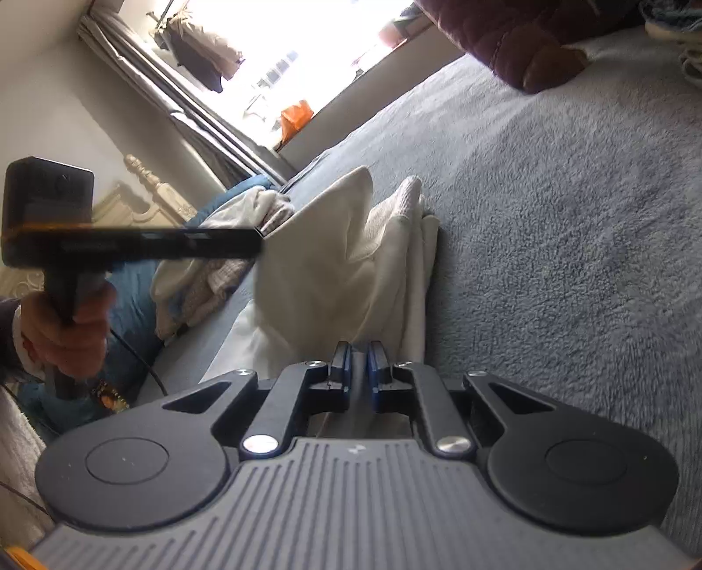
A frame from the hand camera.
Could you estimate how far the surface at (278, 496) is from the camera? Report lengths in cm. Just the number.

4.1

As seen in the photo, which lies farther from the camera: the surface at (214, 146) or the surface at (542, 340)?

surface at (214, 146)

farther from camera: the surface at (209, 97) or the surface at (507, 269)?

surface at (209, 97)

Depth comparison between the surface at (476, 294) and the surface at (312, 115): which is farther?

surface at (312, 115)

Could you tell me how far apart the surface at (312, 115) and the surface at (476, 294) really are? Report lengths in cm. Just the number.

196.8

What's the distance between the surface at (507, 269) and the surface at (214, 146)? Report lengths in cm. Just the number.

189.5

